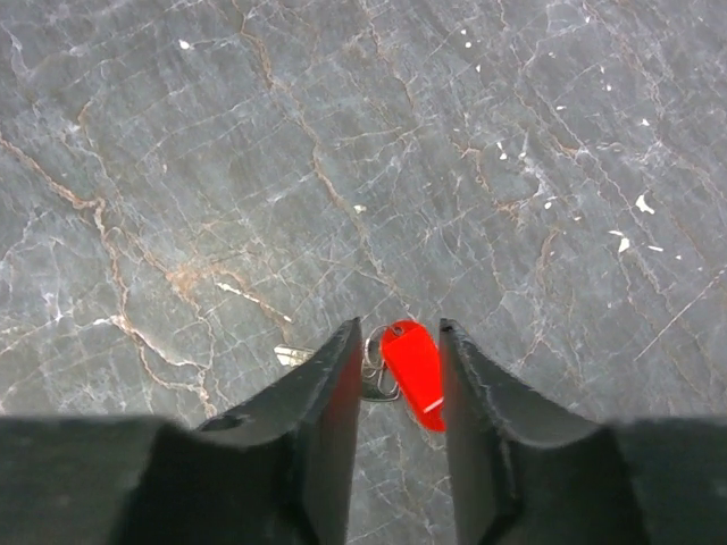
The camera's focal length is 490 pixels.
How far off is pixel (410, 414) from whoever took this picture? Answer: 7.8 inches
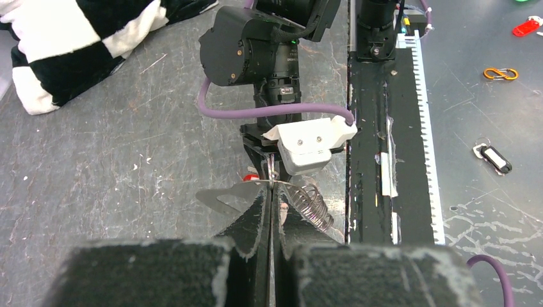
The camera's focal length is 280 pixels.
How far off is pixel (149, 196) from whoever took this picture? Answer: 17.4 inches
